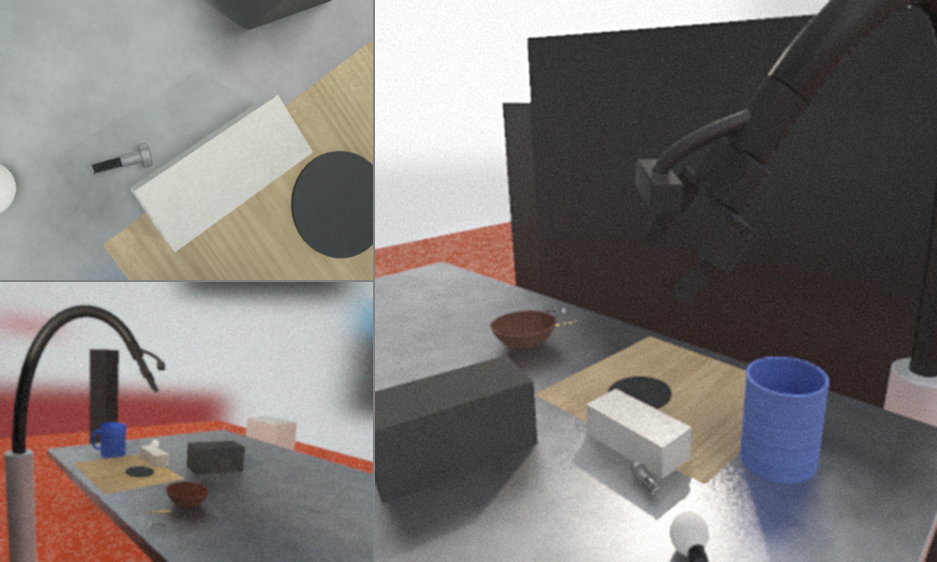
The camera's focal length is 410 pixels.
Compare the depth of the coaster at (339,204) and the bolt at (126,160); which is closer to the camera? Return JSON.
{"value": "bolt"}
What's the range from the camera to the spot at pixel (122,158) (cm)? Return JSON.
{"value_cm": 30.6}
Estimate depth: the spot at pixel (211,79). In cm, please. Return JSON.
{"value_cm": 33.9}
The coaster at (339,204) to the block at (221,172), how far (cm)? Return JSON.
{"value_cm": 12.9}
